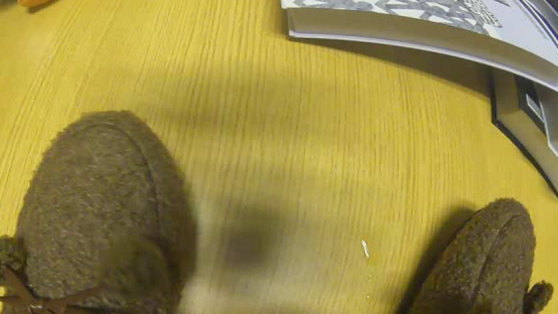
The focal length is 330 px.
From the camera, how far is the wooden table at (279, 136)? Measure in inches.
8 in or so.
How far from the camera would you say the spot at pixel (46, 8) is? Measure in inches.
Depth: 8 in.
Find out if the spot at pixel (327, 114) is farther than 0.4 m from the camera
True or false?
false
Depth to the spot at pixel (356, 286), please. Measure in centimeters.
That's 19 cm.
